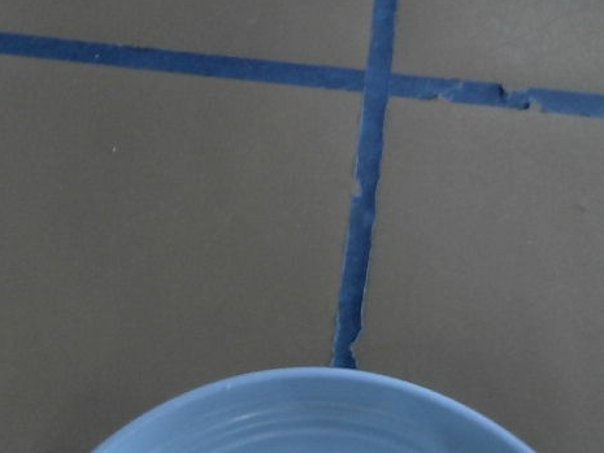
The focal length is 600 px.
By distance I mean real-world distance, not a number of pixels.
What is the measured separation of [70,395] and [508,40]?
212 mm

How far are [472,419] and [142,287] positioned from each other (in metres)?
0.123

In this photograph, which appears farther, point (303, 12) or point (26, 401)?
point (303, 12)

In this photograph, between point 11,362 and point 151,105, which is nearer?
point 11,362

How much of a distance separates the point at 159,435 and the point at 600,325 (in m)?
0.154

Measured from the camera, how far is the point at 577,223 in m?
0.218

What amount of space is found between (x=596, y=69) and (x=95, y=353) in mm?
217

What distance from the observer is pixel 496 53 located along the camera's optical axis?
235mm

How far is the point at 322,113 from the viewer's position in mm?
234

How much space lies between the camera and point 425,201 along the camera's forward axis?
223 millimetres

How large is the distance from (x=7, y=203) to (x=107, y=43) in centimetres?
7.5

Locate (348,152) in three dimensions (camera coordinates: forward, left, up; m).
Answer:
(0.230, -0.018, 0.028)

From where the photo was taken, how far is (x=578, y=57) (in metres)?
0.232

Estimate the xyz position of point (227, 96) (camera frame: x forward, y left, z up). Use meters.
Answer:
(0.238, 0.029, 0.051)

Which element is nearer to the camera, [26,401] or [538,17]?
[26,401]

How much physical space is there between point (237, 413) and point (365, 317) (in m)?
0.056

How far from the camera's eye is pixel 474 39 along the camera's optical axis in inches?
9.32

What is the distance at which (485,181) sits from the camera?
224 millimetres

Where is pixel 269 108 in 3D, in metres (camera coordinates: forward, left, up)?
(0.235, 0.013, 0.046)

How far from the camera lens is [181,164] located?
232 mm

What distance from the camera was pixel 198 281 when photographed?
0.726ft
